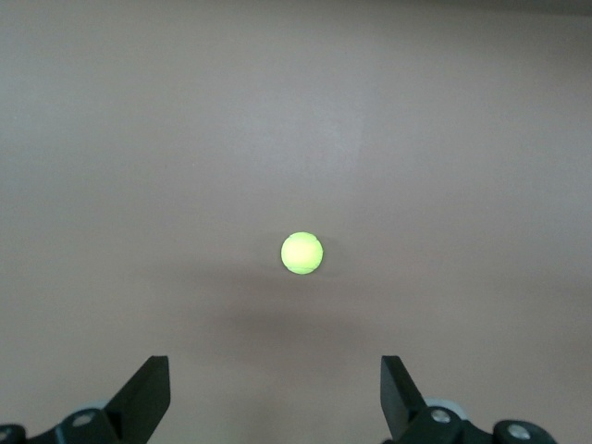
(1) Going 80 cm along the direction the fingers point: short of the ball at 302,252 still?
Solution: No
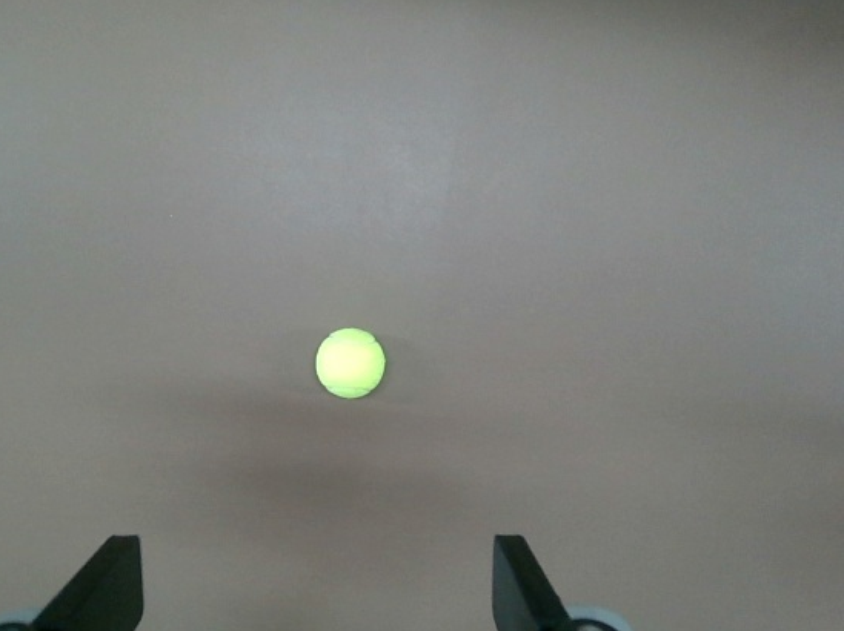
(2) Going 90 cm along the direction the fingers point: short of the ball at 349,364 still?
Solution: No
